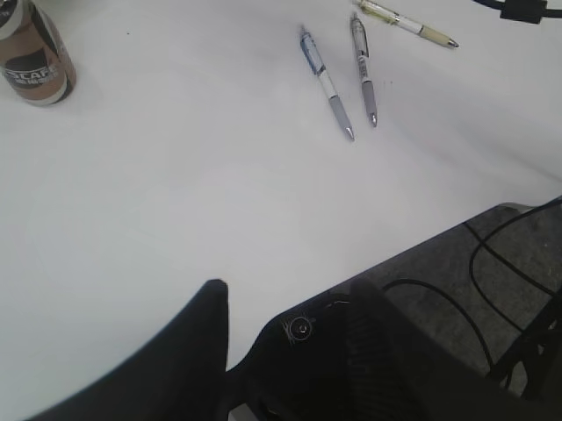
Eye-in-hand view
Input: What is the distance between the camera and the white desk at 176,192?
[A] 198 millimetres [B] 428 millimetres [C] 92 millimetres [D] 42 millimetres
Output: B
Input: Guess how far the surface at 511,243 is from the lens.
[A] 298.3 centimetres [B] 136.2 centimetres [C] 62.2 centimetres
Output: B
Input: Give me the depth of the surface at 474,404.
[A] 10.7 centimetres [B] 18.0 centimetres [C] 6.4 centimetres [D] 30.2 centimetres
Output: C
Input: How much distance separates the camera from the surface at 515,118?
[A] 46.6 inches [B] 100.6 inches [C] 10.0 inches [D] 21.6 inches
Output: D
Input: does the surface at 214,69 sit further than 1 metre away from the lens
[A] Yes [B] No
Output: B
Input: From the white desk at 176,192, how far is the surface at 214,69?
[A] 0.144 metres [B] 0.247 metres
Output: A
